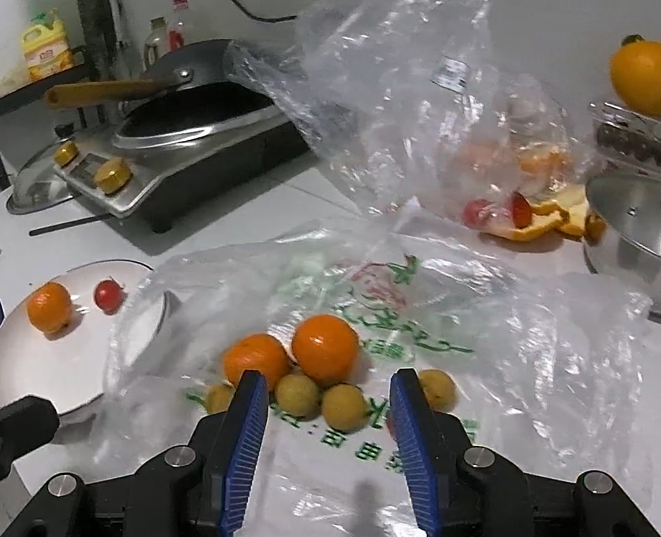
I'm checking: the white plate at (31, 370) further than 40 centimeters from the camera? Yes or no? No
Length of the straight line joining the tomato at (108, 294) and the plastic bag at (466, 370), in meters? 0.284 meters
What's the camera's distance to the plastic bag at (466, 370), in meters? 0.242 meters
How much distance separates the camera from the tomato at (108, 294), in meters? 0.306 meters
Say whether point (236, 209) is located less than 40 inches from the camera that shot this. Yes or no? Yes
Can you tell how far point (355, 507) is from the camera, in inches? 7.3 inches
